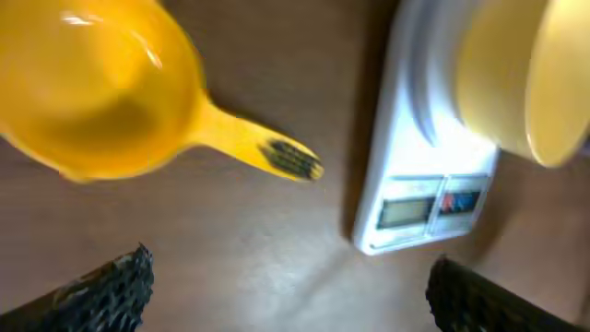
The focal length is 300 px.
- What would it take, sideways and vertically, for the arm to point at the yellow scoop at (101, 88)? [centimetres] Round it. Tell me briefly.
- It needs 8 cm to the left and 5 cm up.
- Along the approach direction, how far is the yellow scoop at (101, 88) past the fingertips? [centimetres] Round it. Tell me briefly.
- About 5 cm along the axis.
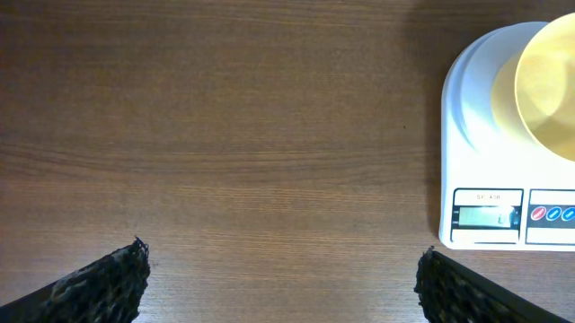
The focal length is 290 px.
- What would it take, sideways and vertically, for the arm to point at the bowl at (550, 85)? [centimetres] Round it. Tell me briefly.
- It needs 24 cm to the right and 2 cm up.
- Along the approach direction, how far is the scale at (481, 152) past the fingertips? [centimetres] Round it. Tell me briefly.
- About 18 cm along the axis.
